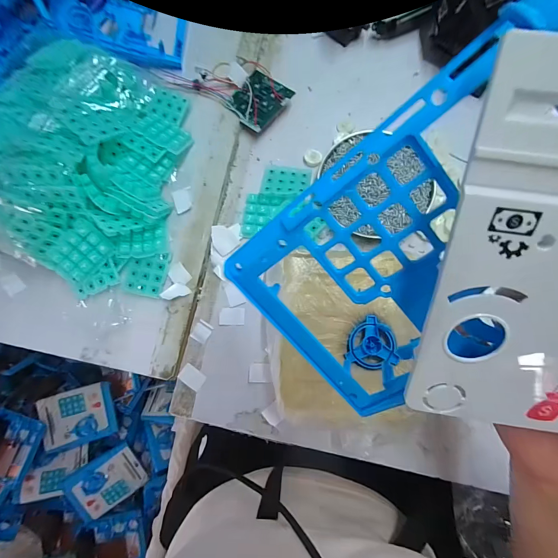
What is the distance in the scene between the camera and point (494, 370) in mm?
124

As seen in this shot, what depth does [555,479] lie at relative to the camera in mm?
166

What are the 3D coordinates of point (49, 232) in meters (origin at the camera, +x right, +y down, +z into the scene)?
(-0.250, -0.050, 0.324)

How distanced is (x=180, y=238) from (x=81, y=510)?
795 millimetres

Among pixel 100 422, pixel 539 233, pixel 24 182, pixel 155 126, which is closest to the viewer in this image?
pixel 539 233

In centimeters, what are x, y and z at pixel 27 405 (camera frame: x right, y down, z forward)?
(-61.7, 31.2, 73.4)

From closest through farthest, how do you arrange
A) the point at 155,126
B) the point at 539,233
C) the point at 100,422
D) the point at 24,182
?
the point at 539,233, the point at 24,182, the point at 155,126, the point at 100,422

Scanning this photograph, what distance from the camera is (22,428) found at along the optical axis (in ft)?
2.343

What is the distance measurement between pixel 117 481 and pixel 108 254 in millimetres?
711

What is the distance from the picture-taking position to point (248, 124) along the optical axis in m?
0.387

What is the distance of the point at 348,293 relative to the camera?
147mm

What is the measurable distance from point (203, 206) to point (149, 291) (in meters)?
0.122

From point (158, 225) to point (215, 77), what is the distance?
220 mm

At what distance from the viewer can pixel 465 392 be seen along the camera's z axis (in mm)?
133

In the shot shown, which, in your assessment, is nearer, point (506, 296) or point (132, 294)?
point (506, 296)

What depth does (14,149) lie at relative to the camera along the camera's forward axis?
30.9 cm

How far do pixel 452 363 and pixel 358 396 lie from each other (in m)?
0.067

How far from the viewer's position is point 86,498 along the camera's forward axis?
0.727 metres

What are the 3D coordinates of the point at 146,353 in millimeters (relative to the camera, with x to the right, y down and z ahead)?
(-151, 85, 339)

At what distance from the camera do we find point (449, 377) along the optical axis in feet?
0.430

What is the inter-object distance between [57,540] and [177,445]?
54.4 centimetres

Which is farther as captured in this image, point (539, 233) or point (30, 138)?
point (30, 138)
